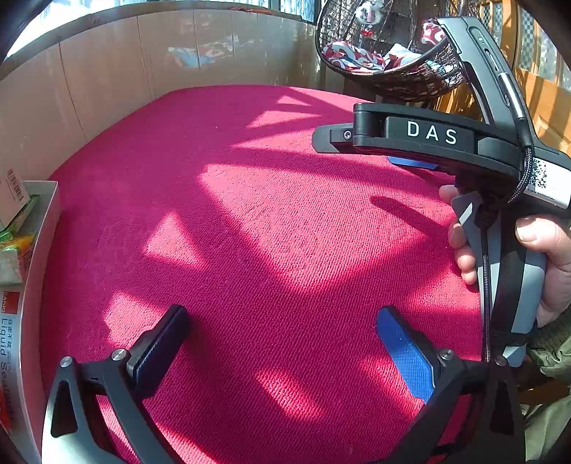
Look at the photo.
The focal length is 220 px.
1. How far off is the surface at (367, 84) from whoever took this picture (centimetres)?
80.2
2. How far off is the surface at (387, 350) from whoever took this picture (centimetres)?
9.1
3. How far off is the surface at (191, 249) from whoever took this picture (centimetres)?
13.5
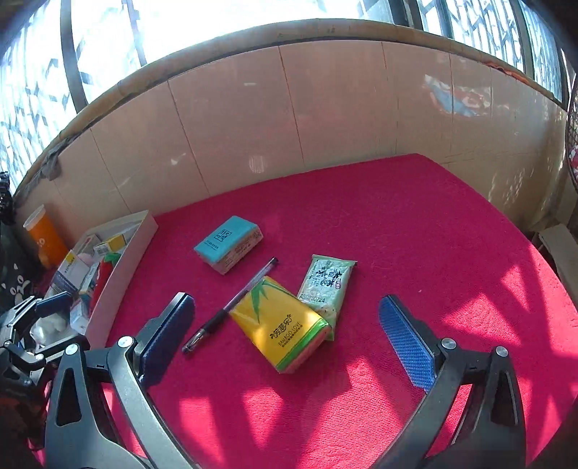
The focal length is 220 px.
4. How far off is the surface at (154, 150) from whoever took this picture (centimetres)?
34.4
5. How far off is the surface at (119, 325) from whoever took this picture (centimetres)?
22.3
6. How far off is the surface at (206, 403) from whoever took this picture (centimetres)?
14.4
